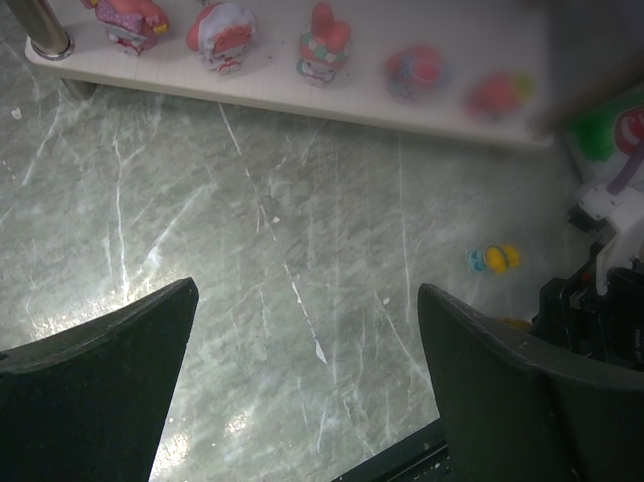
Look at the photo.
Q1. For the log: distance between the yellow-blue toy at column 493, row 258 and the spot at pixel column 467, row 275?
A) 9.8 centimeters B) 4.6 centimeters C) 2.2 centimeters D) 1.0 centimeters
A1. B) 4.6 centimeters

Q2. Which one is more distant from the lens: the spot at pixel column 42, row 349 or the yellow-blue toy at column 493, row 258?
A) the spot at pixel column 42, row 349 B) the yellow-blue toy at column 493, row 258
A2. B) the yellow-blue toy at column 493, row 258

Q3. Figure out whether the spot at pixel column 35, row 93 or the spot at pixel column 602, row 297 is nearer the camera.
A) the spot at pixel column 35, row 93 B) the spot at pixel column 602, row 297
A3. B) the spot at pixel column 602, row 297

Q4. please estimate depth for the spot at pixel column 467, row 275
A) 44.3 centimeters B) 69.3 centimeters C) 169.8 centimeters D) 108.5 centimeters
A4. A) 44.3 centimeters

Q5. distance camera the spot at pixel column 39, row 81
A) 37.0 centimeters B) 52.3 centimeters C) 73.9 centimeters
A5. A) 37.0 centimeters

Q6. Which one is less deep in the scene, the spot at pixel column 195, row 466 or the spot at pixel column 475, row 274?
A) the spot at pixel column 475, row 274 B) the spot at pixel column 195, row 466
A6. B) the spot at pixel column 195, row 466

